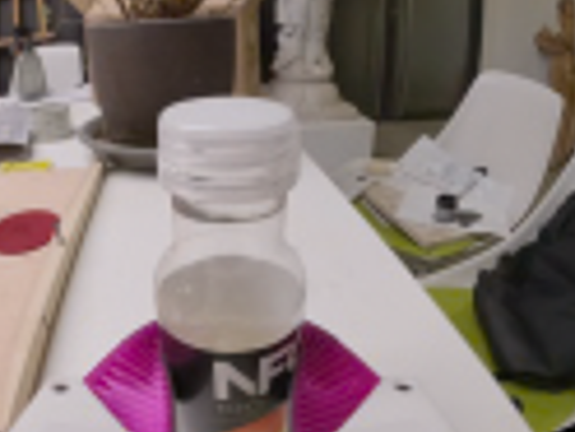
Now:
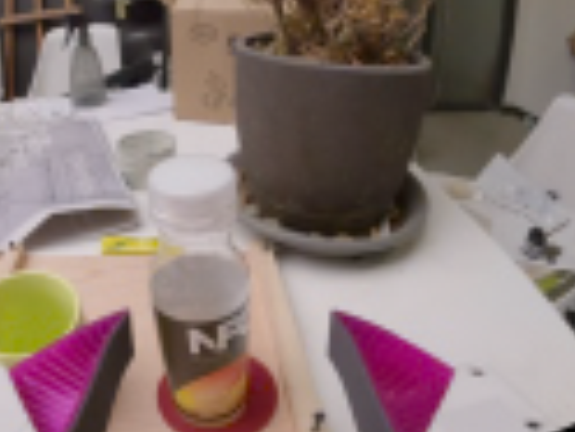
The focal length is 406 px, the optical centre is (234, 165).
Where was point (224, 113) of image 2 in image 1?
hidden
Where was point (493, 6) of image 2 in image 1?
[458, 14]
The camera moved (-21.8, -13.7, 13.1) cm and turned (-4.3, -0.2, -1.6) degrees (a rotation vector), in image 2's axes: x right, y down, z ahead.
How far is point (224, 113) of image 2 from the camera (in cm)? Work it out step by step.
In image 1: hidden, so can't triangulate
Depth by eye ≈ 75.8 cm
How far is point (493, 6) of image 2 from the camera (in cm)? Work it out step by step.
In image 1: (458, 14)
Lens distortion: too large to triangulate
Depth by eye ≈ 288.6 cm
